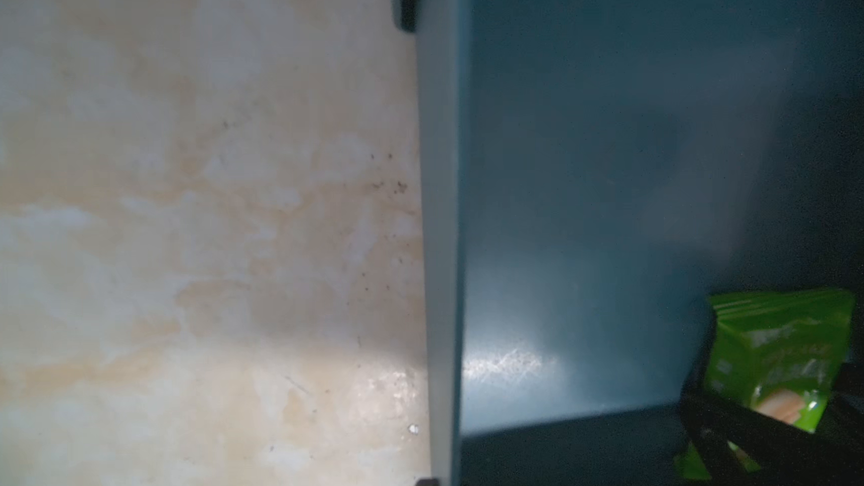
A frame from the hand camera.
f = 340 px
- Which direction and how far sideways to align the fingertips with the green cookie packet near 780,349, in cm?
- 12.3cm to the right to line up with the green cookie packet near 780,349.
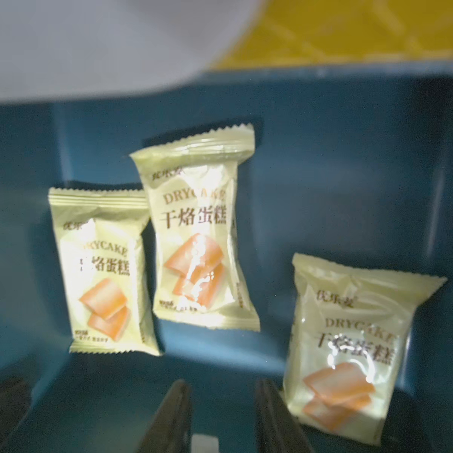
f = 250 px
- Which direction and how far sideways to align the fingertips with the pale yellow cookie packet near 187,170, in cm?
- 2.5cm to the left to line up with the pale yellow cookie packet near 187,170.
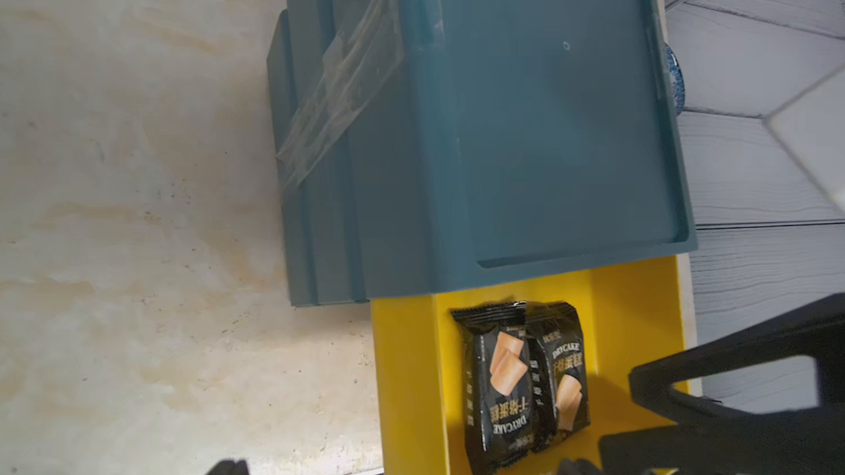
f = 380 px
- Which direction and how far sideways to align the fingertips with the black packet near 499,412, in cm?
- 6.1cm to the right to line up with the black packet near 499,412.
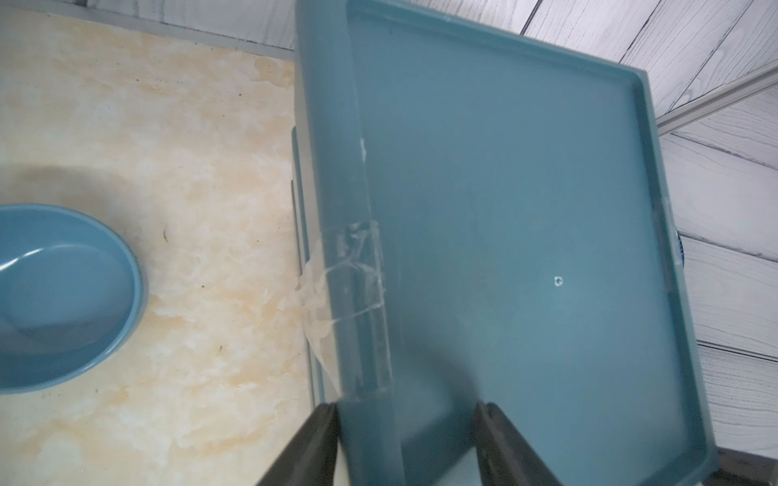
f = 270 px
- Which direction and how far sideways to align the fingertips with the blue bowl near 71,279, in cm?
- 25.2cm to the left to line up with the blue bowl near 71,279.
